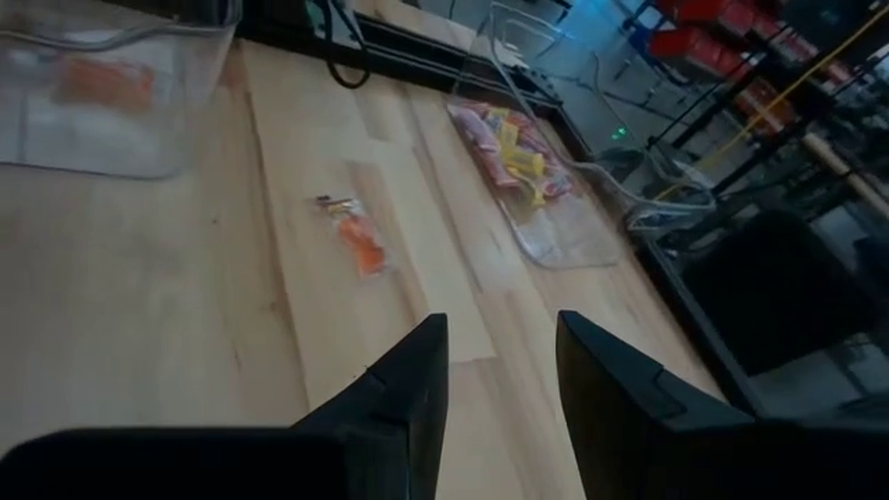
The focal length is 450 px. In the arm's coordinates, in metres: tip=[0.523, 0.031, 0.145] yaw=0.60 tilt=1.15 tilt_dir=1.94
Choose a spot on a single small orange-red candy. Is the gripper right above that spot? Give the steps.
Single small orange-red candy: pixel (357, 235)
Going straight down, the gripper lands at: (321, 487)
Offset right in the image ≈ -0.007 m (as if seen from straight overhead; perspective puts the point's pixel right of the landing spot)
Offset up in the image ≈ 0.160 m
Image right, in the arm's axes = (cos(yaw), sin(yaw)) = (cos(0.60), sin(0.60)) = (0.825, 0.565)
Image up, in the arm's axes = (-sin(yaw), cos(yaw)) = (-0.565, 0.825)
Move = offset right × image right + offset up × image up = -0.007 × (0.825, 0.565) + 0.160 × (-0.565, 0.825) = (-0.096, 0.128) m
Target = tip + move = (0.523, 0.031) + (-0.096, 0.128) = (0.427, 0.159) m
Length of the move = √((-0.096)² + 0.128²) = 0.160 m
Lined up (within 0.02 m)? 0.160 ≥ 0.02, so no
